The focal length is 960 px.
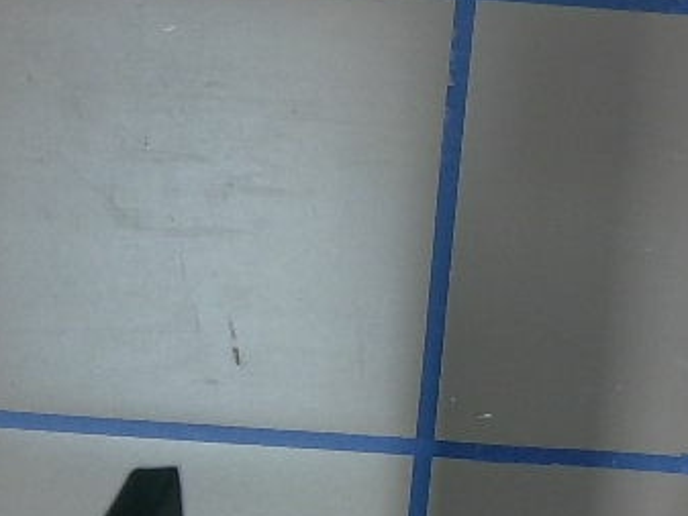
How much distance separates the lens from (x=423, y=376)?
19.42 inches

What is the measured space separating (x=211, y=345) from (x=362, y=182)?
11.5cm

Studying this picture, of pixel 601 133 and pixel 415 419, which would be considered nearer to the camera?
pixel 601 133

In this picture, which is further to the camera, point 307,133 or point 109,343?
point 109,343

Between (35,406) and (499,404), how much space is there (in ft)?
0.794

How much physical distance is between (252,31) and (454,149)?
0.112 m

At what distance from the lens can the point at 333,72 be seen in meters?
0.460

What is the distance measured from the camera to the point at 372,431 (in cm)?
50.2

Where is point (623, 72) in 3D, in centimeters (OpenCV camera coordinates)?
(13.4, -8.9, 45.2)

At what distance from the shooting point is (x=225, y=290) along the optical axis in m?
0.488

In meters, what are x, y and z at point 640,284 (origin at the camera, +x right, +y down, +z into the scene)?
(0.150, 0.013, 0.476)

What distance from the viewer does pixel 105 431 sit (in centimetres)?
51.0

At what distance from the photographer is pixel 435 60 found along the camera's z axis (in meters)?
0.456

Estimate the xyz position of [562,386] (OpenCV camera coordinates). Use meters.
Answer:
(0.114, 0.067, 0.491)

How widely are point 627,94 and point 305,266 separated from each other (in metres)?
0.179

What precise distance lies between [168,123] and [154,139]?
0.011m

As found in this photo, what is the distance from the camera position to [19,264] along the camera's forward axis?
1.610 feet

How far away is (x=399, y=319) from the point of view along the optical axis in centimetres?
48.7

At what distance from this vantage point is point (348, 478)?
50.9cm

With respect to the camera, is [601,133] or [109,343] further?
[109,343]

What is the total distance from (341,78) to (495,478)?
22.4 centimetres
